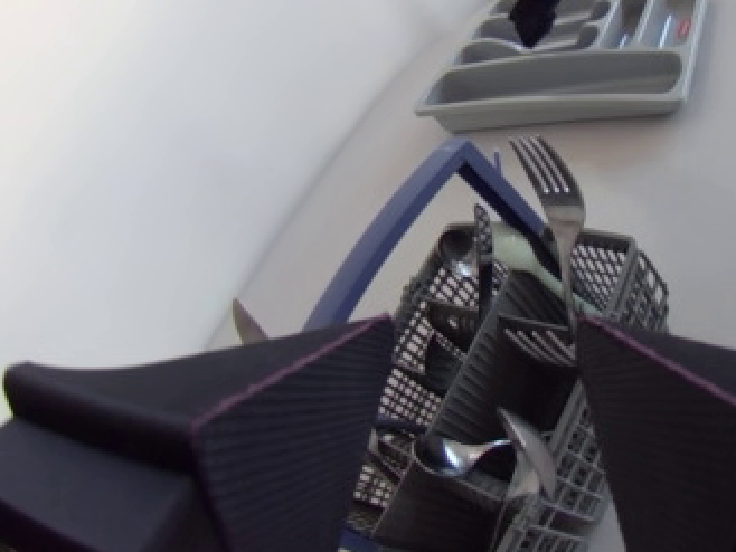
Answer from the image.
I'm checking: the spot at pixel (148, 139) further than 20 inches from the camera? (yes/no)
Yes
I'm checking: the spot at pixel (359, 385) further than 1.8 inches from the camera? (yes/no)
Yes
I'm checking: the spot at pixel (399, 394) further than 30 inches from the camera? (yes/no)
No
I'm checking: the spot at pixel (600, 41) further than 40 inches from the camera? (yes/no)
No
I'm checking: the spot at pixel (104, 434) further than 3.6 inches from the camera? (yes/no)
No
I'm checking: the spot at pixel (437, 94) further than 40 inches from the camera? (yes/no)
No
